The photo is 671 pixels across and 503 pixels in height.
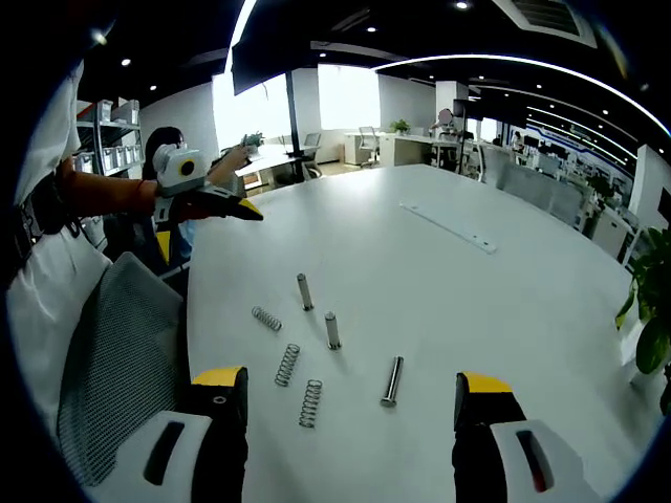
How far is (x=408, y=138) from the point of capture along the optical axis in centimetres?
321.5

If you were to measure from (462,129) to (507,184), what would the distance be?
317.2cm

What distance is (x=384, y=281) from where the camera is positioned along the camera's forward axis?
35.2cm

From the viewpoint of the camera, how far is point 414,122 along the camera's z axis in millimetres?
4710

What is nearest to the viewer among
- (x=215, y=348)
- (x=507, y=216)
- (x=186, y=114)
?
(x=215, y=348)

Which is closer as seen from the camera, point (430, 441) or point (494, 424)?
point (494, 424)

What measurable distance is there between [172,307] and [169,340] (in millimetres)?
70

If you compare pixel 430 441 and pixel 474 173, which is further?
pixel 474 173

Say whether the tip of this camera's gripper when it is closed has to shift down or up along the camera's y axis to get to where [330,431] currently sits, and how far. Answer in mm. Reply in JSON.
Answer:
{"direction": "down", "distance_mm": 98}

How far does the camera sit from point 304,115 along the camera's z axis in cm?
370.6

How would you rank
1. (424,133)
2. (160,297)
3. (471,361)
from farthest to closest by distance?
1. (424,133)
2. (160,297)
3. (471,361)

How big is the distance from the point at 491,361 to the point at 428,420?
115 millimetres

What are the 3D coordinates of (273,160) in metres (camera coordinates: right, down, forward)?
(-0.349, -0.521, 0.940)

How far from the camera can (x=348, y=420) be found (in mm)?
186

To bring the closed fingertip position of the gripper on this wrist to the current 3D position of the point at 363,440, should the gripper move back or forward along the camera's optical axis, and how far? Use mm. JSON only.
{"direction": "forward", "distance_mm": 43}

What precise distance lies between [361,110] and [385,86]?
997 millimetres

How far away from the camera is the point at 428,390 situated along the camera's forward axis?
205 mm

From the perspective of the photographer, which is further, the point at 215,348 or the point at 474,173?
the point at 474,173

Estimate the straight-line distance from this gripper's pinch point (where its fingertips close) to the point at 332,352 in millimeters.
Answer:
136

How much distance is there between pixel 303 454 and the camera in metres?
0.16

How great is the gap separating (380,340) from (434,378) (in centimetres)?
8.4

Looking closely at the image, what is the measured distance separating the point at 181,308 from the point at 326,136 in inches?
190.26

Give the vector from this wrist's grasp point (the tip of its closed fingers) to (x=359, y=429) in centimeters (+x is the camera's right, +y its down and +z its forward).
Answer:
(0.9, 9.6, 5.3)

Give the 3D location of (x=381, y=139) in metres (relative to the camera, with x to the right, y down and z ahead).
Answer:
(0.664, -2.430, 3.642)

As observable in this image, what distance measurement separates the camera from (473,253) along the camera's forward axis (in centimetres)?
40.8

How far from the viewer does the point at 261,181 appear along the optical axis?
3496 mm

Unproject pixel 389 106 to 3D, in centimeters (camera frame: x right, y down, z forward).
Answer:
(105.8, -394.5, 426.3)
